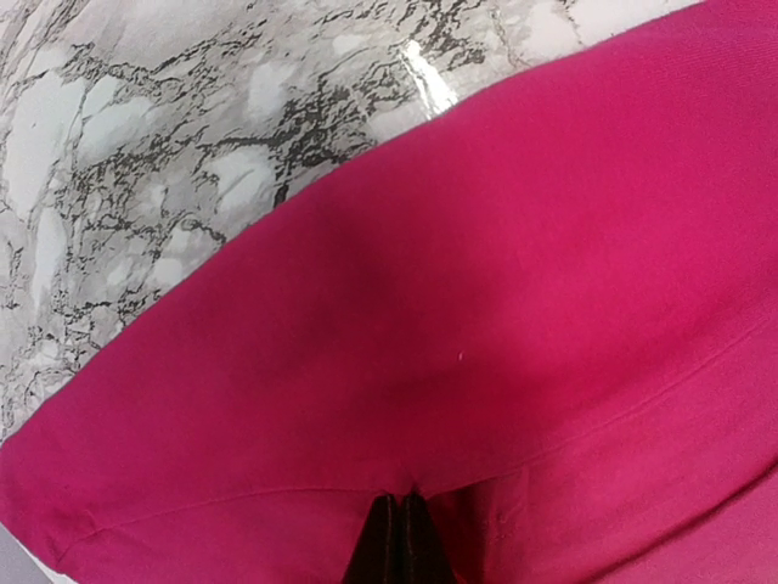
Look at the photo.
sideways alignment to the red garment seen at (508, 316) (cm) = right 2.6
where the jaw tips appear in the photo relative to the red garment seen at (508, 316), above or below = below
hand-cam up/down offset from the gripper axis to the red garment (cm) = up 4.3
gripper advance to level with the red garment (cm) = 2.4
